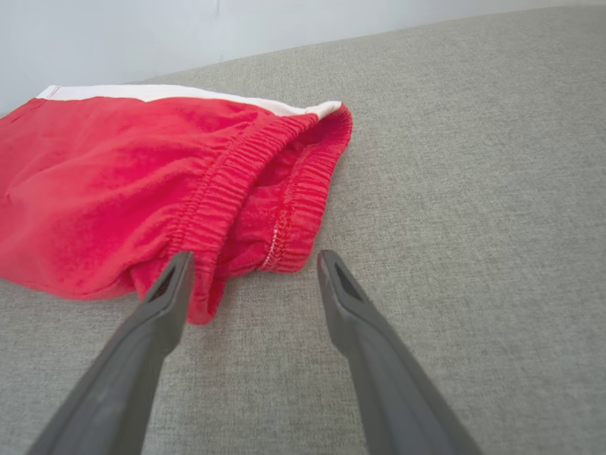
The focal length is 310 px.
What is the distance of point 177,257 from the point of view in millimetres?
94

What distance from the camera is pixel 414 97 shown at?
8.06 inches

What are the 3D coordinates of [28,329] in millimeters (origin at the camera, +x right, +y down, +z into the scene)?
(-130, 49, 129)

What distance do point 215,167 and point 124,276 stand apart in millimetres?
57

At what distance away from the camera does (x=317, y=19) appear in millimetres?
406

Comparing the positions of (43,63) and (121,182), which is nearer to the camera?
(121,182)

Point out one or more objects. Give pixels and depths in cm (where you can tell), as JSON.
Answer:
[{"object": "white band", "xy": [165, 93]}, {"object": "red garment", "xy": [83, 189], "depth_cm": 12.5}]

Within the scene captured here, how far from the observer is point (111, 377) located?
0.190 feet

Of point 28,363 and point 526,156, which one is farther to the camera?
point 526,156

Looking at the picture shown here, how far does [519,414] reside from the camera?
106 millimetres

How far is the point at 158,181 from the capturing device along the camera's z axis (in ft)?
0.39

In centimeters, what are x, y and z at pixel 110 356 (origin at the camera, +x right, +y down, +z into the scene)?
(-4.1, 2.8, 6.1)

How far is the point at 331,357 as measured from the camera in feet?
0.39

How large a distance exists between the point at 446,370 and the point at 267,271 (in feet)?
0.25

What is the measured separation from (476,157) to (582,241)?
0.06 metres

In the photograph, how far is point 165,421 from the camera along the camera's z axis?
0.11 m

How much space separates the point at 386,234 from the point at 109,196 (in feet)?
0.39

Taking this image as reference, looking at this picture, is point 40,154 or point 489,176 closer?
point 489,176
